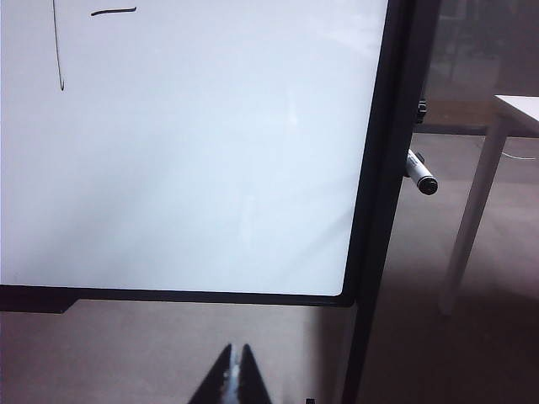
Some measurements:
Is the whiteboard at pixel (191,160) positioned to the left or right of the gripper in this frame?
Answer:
left
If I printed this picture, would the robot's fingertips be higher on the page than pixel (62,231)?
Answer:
no
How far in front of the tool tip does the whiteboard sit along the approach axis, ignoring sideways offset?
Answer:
11.1 inches
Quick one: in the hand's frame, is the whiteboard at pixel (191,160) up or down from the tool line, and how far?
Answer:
3.2 inches down
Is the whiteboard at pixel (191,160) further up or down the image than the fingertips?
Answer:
up
